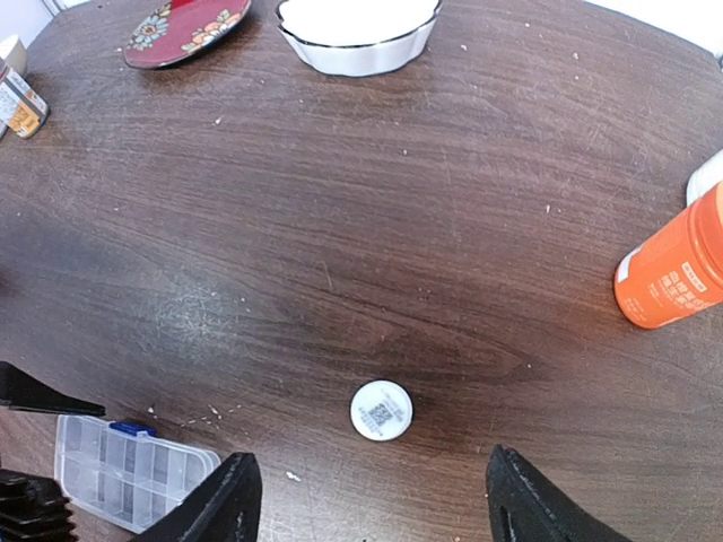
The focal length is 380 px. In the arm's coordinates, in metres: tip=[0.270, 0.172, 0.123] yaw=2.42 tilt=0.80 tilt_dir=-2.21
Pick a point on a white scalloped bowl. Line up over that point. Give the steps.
White scalloped bowl: at (388, 55)
Where the gripper would land: (390, 442)
Error right in the picture ≈ 0.009 m
Error up in the picture ≈ 0.268 m
Picture right, in the arm's axes = (cos(yaw), sin(yaw)) = (cos(2.42), sin(2.42)) = (-0.751, 0.661)
Picture up, in the arm's axes = (-sin(yaw), cos(yaw)) = (-0.661, -0.751)
Move = error right × picture right + error up × picture up = 0.009 × (-0.751, 0.661) + 0.268 × (-0.661, -0.751) = (-0.184, -0.195) m
New position = tip + move = (0.270, 0.172) + (-0.184, -0.195) = (0.086, -0.023) m
Distance to move = √((-0.184)² + (-0.195)²) = 0.268 m
Already lined up (within 0.02 m)? 0.268 ≥ 0.02, so no
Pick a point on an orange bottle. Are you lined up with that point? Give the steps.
Orange bottle: at (669, 279)
Where the gripper would land: (390, 442)
Error right in the picture ≈ 0.153 m
Error up in the picture ≈ 0.068 m
Picture right, in the arm's axes = (cos(yaw), sin(yaw)) = (cos(2.42), sin(2.42)) = (-0.751, 0.661)
Picture up, in the arm's axes = (-sin(yaw), cos(yaw)) = (-0.661, -0.751)
Move = error right × picture right + error up × picture up = 0.153 × (-0.751, 0.661) + 0.068 × (-0.661, -0.751) = (-0.160, 0.050) m
New position = tip + move = (0.270, 0.172) + (-0.160, 0.050) = (0.110, 0.222) m
Distance to move = √((-0.160)² + 0.050²) = 0.168 m
Lined up (within 0.02 m)? 0.168 ≥ 0.02, so no
